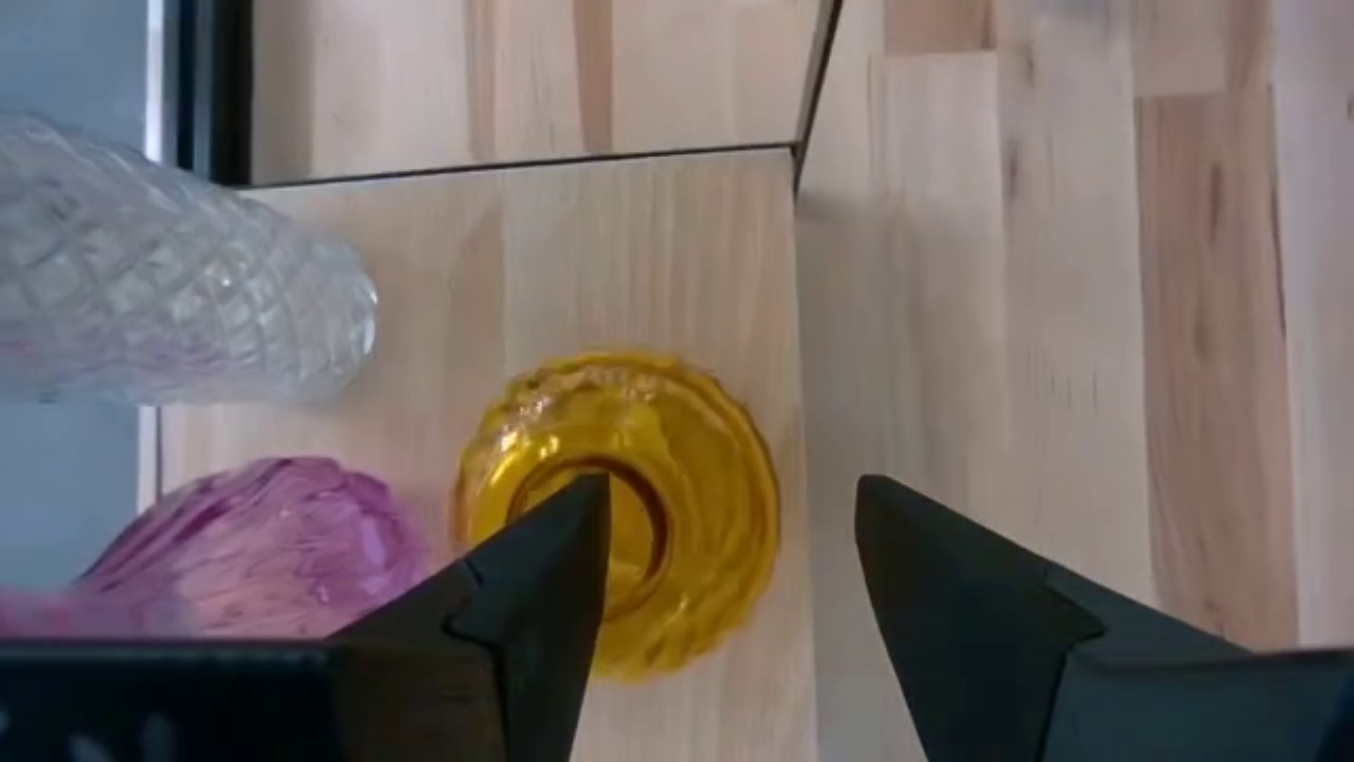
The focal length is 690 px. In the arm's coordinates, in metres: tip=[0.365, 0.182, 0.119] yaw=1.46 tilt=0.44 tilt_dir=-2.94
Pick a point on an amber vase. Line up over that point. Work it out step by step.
Amber vase: at (699, 528)
Where the gripper would land: (747, 501)
Error right in the image ≈ -0.009 m
Error up in the image ≈ -0.004 m
Image right, in the arm's axes = (cos(yaw), sin(yaw)) = (cos(1.46), sin(1.46)) = (0.111, 0.994)
Image up, in the arm's axes = (-sin(yaw), cos(yaw)) = (-0.994, 0.111)
Move = error right × image right + error up × image up = -0.009 × (0.111, 0.994) + (-0.004) × (-0.994, 0.111) = (0.003, -0.009) m
Target = tip + move = (0.365, 0.182) + (0.003, -0.009) = (0.368, 0.173) m
Length of the move = √(0.003² + (-0.009)²) = 0.009 m
Lined up to begin with (within 0.02 m)? 0.009 < 0.02, so yes
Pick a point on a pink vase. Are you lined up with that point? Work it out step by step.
Pink vase: at (252, 553)
Where the gripper would land: (747, 501)
Error right in the image ≈ -0.104 m
Error up in the image ≈ -0.014 m
Image right, in the arm's axes = (cos(yaw), sin(yaw)) = (cos(1.46), sin(1.46)) = (0.111, 0.994)
Image up, in the arm's axes = (-sin(yaw), cos(yaw)) = (-0.994, 0.111)
Move = error right × image right + error up × image up = -0.104 × (0.111, 0.994) + (-0.014) × (-0.994, 0.111) = (0.002, -0.105) m
Target = tip + move = (0.365, 0.182) + (0.002, -0.105) = (0.367, 0.077) m
Length of the move = √(0.002² + (-0.105)²) = 0.105 m
Lined up (within 0.02 m)? 0.105 ≥ 0.02, so no
